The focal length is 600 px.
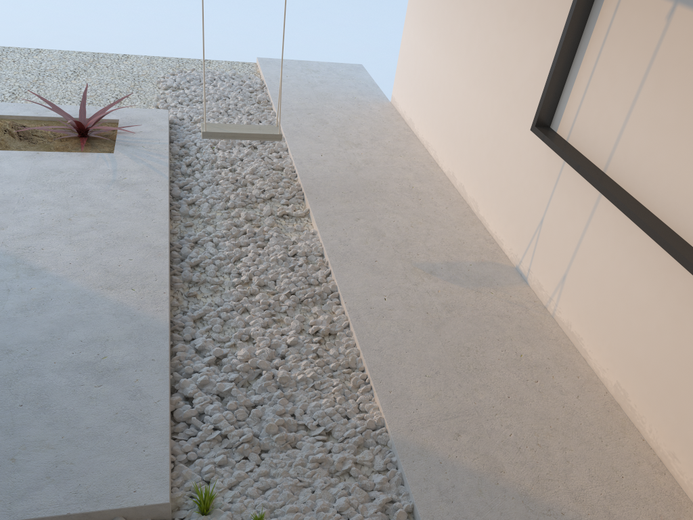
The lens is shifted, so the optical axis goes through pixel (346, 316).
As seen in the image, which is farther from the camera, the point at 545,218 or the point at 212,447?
the point at 545,218

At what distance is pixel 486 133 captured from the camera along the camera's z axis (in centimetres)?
369

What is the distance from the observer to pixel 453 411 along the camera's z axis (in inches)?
97.8

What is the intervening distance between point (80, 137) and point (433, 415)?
296cm

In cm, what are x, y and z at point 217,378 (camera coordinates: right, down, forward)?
(-53, 25, 246)

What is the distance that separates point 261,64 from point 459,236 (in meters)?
3.20

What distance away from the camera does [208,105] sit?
4783mm

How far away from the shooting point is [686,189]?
2.22 m

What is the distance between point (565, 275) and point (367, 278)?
100 centimetres

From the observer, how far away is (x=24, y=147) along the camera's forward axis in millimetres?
3707

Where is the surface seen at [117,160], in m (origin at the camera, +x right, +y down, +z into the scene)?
(-1.42, -0.97, 3.70)

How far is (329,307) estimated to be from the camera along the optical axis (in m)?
2.99

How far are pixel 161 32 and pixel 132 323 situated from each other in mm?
7339

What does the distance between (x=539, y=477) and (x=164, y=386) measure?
148 centimetres

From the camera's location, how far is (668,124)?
229 centimetres

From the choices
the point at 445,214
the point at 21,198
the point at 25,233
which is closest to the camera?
the point at 25,233

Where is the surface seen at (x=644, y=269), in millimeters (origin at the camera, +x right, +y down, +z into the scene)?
(1230, -195, 2465)

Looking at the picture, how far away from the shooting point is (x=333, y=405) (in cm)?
246

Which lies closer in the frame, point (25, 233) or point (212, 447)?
point (212, 447)

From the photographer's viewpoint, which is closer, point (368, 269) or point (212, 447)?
point (212, 447)

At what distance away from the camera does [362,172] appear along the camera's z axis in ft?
13.6

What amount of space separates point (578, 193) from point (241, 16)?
857 cm

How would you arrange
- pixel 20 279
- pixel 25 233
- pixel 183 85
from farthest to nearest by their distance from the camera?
pixel 183 85, pixel 25 233, pixel 20 279
